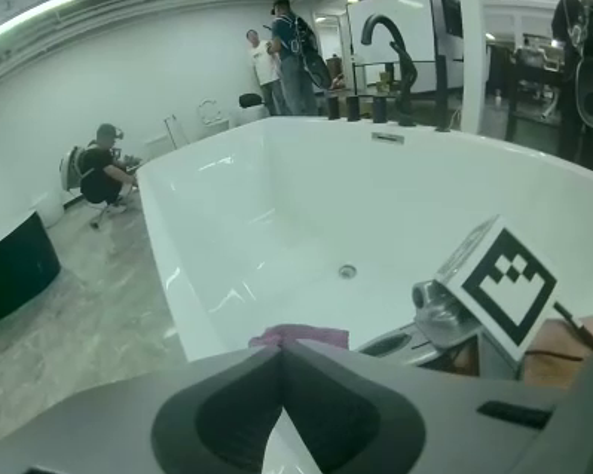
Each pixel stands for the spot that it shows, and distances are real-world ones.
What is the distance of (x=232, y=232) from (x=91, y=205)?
2.900 m

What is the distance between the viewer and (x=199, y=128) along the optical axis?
351.7cm

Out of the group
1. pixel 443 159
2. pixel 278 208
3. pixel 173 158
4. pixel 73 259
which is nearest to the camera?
pixel 443 159

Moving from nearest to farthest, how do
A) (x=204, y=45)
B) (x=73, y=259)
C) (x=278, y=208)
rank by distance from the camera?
(x=278, y=208) < (x=73, y=259) < (x=204, y=45)

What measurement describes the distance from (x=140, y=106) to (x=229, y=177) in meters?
3.361

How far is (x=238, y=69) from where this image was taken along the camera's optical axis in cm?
344.3

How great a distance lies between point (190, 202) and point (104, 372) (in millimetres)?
823

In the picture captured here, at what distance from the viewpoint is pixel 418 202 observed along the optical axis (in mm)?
624

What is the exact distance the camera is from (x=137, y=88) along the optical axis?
2680 millimetres

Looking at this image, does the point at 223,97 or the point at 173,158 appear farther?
the point at 223,97

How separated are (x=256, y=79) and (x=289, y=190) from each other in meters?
3.866

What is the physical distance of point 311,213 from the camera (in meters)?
0.992

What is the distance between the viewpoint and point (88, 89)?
2.234 metres

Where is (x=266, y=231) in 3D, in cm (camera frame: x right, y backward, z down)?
(-13.7, -103.7, -2.8)

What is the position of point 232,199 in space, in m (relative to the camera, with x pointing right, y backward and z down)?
(-0.302, -1.031, -0.177)

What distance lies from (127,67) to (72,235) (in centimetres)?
273.8

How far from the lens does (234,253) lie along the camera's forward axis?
36.95 inches

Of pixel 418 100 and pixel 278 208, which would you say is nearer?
pixel 278 208

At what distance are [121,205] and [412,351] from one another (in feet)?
8.739

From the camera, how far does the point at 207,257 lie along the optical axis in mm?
905

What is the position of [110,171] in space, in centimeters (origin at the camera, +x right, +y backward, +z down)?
(-181.1, -175.3, -64.9)

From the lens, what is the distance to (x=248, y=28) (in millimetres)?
3190

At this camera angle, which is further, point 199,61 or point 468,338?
point 199,61
